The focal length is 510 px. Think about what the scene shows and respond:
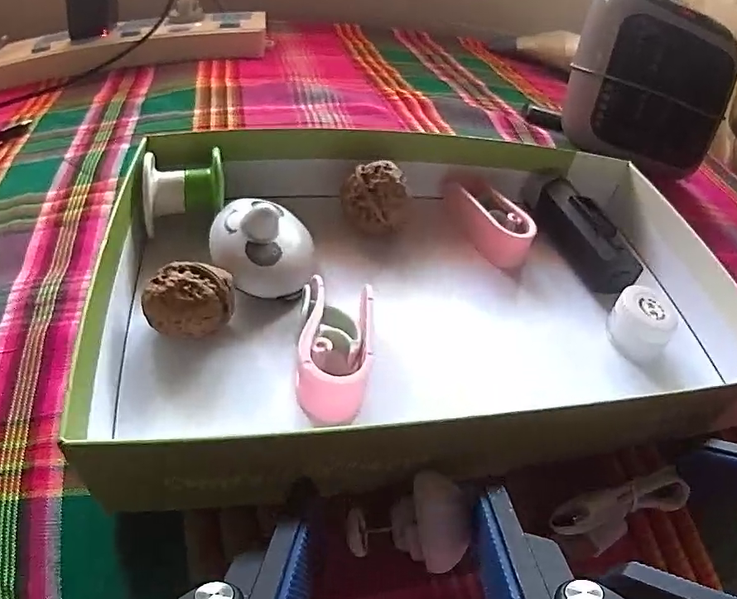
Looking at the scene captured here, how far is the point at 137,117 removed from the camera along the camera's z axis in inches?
11.03

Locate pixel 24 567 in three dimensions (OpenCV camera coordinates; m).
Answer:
(-0.094, 0.067, 0.100)

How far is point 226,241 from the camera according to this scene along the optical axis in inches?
6.53

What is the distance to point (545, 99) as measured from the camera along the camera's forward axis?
412 millimetres

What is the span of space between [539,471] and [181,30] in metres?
0.400

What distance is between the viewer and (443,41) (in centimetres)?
50.2

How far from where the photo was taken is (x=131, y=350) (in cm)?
15.2

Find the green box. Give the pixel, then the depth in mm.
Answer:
(262,466), 107 mm

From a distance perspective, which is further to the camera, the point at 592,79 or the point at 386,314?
the point at 592,79

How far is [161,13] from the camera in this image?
18.11 inches

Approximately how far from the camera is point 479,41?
52.8 centimetres

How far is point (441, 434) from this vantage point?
112mm

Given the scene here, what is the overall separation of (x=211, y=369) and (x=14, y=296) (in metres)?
0.095

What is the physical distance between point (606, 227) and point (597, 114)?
0.441ft

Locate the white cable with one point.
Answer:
[618,504]

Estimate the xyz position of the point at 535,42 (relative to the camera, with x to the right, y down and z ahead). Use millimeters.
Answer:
(175, -285, 486)

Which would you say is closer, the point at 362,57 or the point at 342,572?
the point at 342,572

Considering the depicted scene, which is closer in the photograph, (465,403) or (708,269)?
(465,403)

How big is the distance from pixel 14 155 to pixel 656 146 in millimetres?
410
